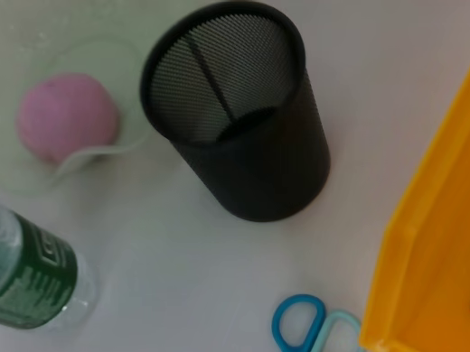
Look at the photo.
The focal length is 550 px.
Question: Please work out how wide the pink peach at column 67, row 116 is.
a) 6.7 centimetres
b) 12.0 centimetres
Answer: a

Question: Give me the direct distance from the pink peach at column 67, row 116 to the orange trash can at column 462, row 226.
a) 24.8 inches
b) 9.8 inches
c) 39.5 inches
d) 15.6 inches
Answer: b

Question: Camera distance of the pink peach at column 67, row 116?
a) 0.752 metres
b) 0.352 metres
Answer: b

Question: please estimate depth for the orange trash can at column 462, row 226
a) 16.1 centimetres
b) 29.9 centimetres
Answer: b

